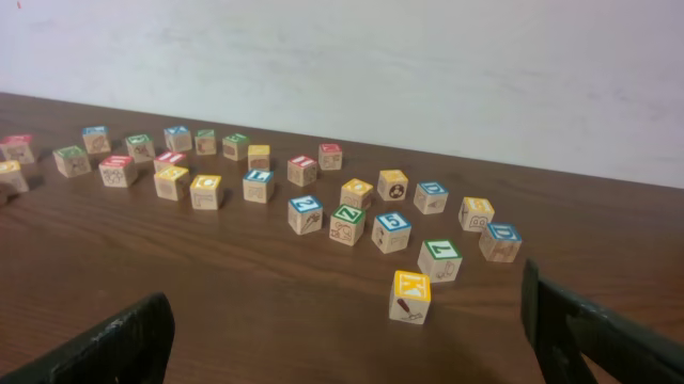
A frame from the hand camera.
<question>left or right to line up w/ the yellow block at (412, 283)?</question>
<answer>right</answer>
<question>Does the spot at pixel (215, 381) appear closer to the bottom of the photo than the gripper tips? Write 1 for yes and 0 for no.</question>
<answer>1</answer>
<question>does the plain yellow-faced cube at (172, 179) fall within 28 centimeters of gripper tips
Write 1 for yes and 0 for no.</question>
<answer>0</answer>
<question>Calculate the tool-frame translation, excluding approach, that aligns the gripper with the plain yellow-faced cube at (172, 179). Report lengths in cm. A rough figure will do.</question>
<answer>left: 20, down: 9</answer>
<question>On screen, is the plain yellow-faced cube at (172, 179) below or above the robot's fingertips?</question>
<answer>above</answer>
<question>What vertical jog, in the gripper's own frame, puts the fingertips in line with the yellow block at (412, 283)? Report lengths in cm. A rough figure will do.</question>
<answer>down: 13</answer>
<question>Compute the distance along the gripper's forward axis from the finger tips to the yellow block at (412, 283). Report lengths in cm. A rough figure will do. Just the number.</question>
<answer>17</answer>
